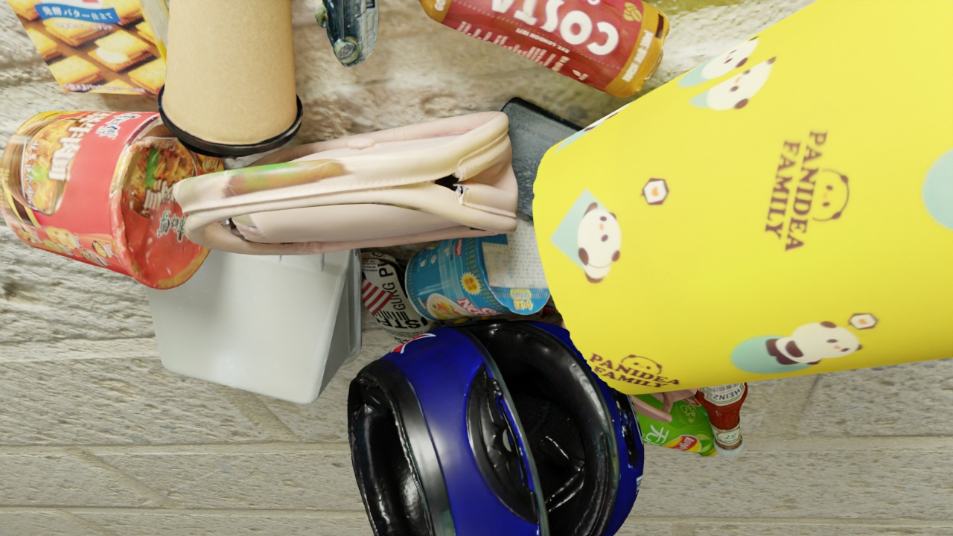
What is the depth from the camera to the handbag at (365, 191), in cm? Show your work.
Edge pixels: (185, 215), (513, 169)
True size across the view ≈ 21.1 cm
Size in pixels = sqrt((513 - 185)^2 + (215 - 169)^2) = 331 px
Focal length ≈ 680 px
Depth = focal length * true size / size in pixels = 680 * 21.1 / 331 = 43.3 cm
